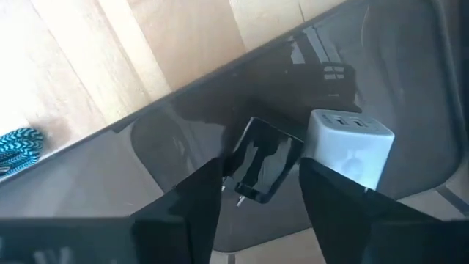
Q: With left and right reversed by mistake, which of the black plug adapter at (261, 168) or the white charger at (350, 147) would be picked as 'the one on the left'? Return JSON.
A: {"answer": "the white charger"}
Q: From the camera's viewpoint, would 'go right of the black plug adapter at (261, 168)' be a good hint for finding the white charger at (350, 147)? Return JSON.
A: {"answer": "yes"}
